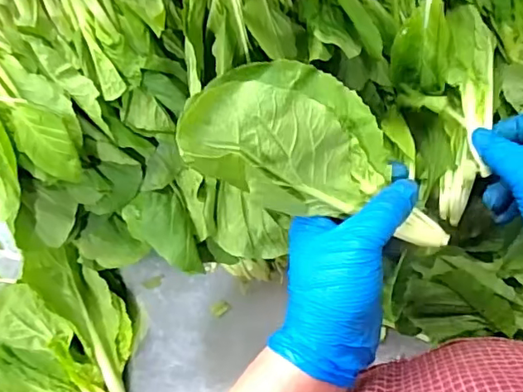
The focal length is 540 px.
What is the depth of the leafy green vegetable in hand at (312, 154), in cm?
32.9
